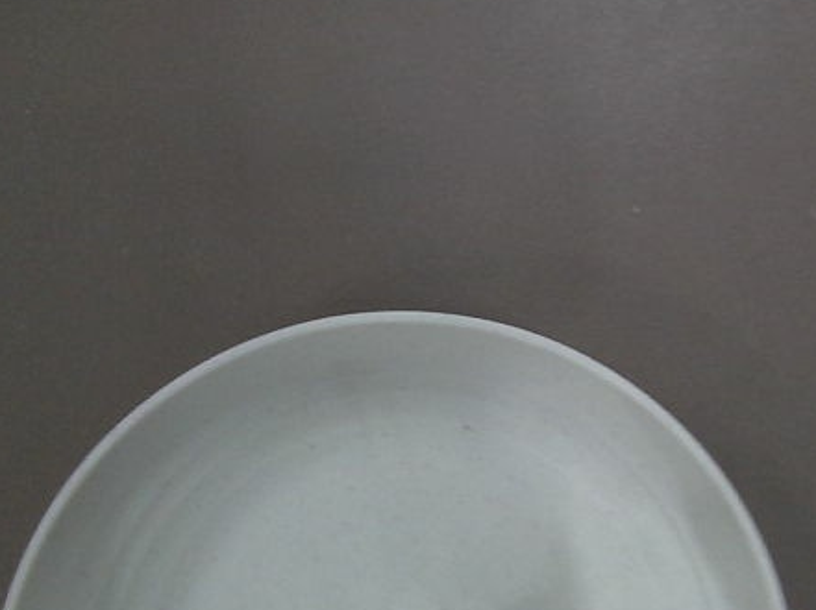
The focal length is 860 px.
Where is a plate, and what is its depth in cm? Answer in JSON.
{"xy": [356, 494], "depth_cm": 23.6}
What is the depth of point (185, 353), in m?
0.24
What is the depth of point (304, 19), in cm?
25.3
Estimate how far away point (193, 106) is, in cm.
25.0
